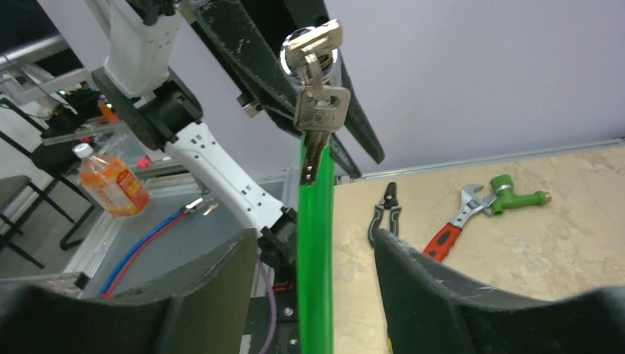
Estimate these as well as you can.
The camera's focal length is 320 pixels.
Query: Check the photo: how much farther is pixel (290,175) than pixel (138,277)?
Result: It's 14.1 cm farther away.
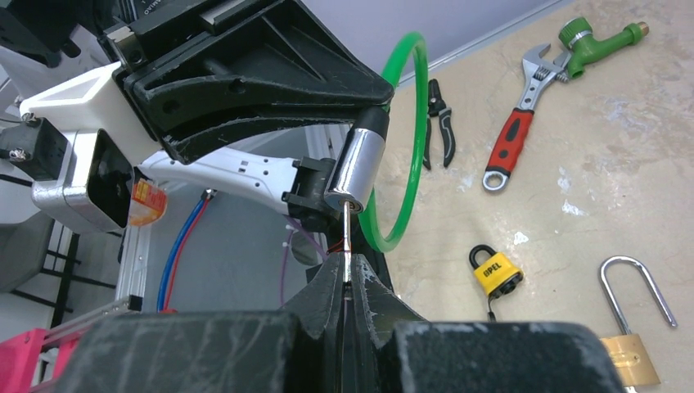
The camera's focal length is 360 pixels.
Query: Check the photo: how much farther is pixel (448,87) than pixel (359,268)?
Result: It's 48.1 cm farther away.
